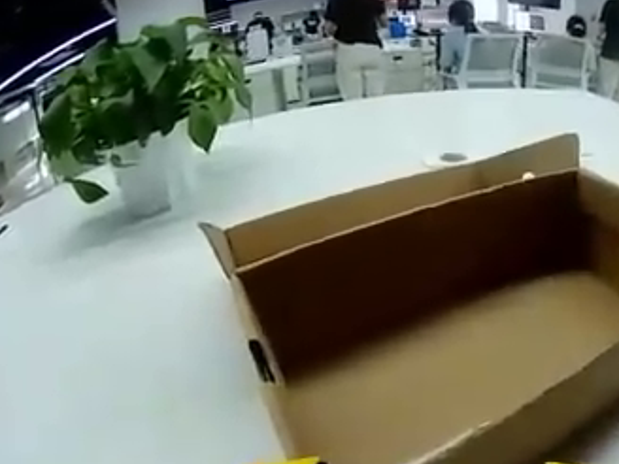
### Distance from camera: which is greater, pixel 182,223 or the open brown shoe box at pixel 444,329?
pixel 182,223

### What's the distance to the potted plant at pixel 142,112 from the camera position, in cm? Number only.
50.1

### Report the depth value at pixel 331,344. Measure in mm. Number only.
283

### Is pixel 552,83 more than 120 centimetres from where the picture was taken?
Yes.

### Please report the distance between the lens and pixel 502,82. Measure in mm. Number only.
2534

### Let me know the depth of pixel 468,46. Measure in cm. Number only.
235.2

